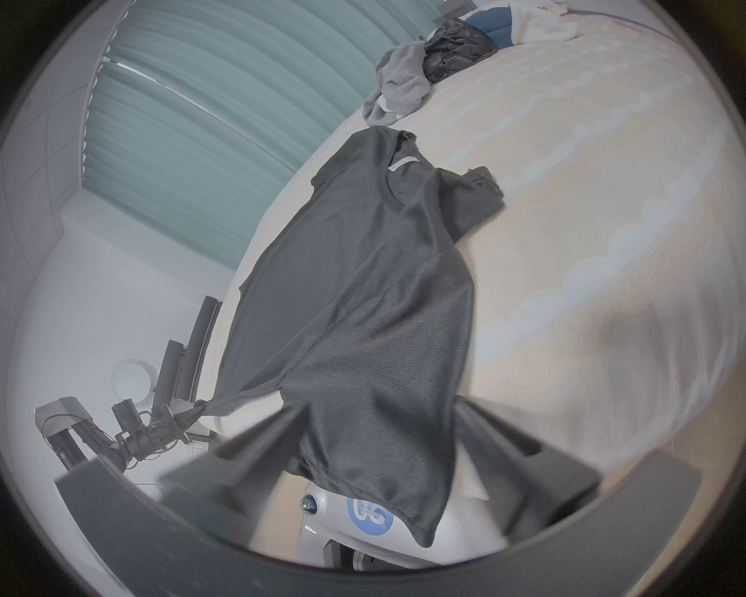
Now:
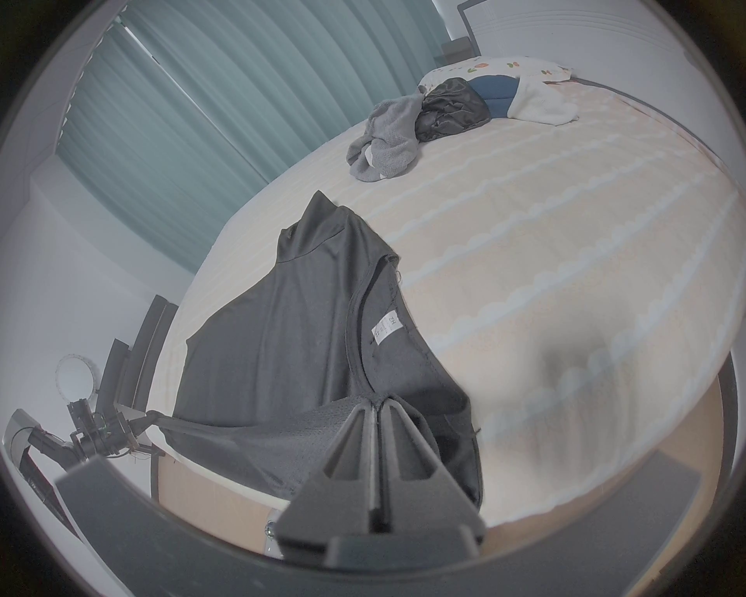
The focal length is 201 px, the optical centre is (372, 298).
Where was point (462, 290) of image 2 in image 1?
[498, 159]
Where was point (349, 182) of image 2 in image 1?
hidden
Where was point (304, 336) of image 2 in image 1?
[331, 259]
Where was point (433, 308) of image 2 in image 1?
hidden
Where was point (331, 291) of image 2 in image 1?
[356, 210]
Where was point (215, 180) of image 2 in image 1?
[245, 180]
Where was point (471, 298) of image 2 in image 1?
[509, 162]
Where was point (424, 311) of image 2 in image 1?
hidden
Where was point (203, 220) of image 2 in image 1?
[240, 220]
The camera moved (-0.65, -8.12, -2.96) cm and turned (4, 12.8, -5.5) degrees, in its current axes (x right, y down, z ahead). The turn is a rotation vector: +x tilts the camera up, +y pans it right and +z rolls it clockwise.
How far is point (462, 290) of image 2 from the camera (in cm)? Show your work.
Match in image 1: (498, 159)
Lens distortion: too large to triangulate
Depth by eye: about 17.5 cm
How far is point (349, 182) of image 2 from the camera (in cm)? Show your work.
Match in image 1: hidden, so can't triangulate
Depth by eye: about 42.9 cm
